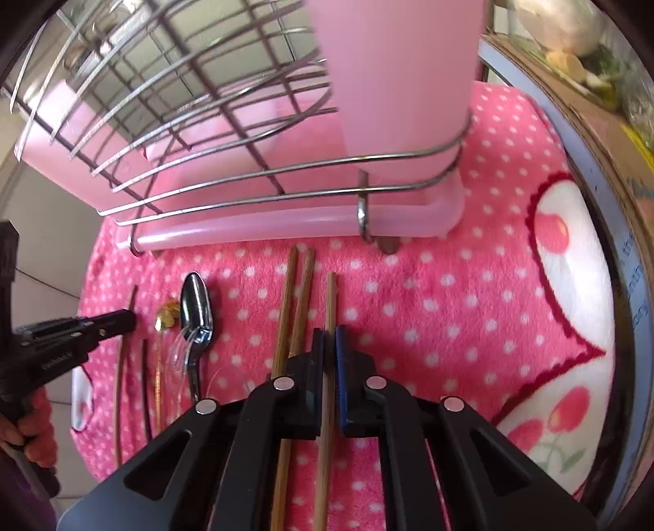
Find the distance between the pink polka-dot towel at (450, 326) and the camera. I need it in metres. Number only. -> 0.115
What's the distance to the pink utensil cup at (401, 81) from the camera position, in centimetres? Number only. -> 5.7
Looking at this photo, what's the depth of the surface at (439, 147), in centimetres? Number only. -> 7.9
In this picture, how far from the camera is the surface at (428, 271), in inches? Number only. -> 5.1
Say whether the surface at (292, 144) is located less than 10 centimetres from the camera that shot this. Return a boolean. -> false
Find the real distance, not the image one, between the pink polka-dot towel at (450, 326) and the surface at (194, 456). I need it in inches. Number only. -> 4.8
